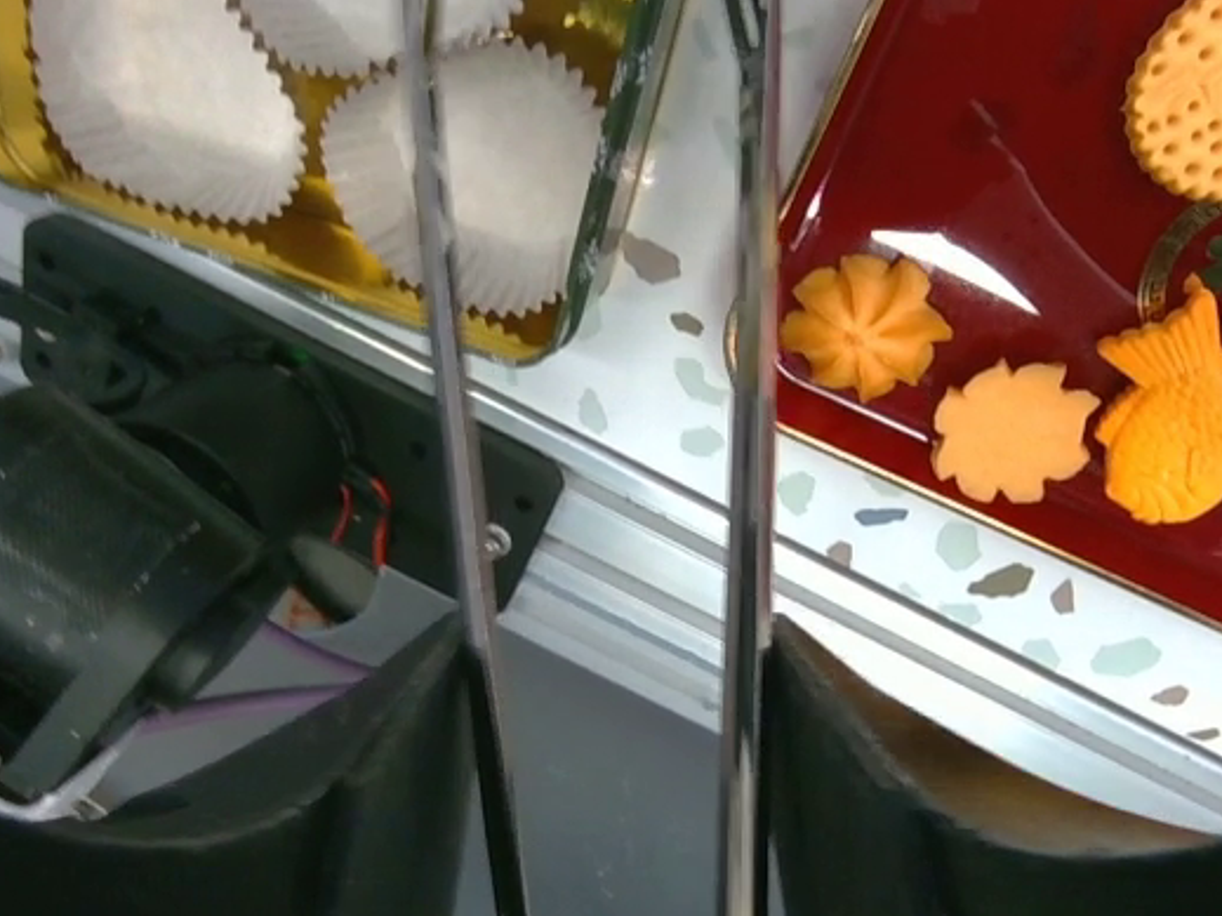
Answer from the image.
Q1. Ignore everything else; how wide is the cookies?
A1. Approx. 39 mm.

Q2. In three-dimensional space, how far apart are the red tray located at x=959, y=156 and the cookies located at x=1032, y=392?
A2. Approx. 65 mm.

